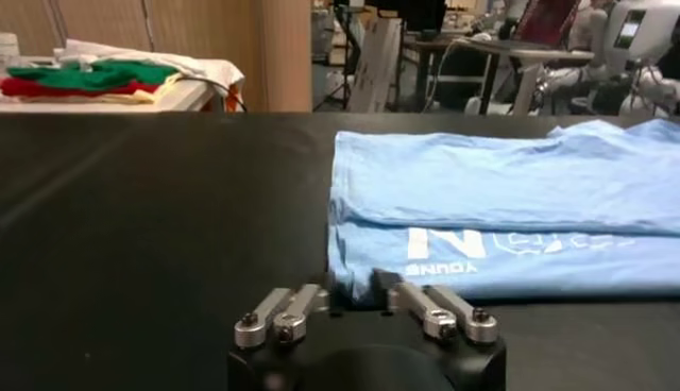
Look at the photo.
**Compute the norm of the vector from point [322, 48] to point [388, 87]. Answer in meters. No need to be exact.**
The straight-line distance between point [322, 48] and point [388, 87] is 3.6 metres.

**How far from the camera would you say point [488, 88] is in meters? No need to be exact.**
Point [488, 88] sits 2.4 metres from the camera.

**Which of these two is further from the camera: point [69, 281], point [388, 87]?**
Comparing how far point [69, 281] and point [388, 87] are from the camera, the farther is point [388, 87].

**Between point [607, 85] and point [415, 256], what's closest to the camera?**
Point [607, 85] and point [415, 256] differ in depth, and the closer of them is point [415, 256].

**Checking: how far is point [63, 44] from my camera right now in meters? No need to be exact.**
Looking through the camera, point [63, 44] is about 1.6 metres away.

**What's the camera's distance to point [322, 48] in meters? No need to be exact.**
From the viewpoint of this photo, point [322, 48] is 5.6 metres away.

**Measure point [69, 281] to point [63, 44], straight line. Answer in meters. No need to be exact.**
distance from point [69, 281] to point [63, 44] is roughly 2.0 metres

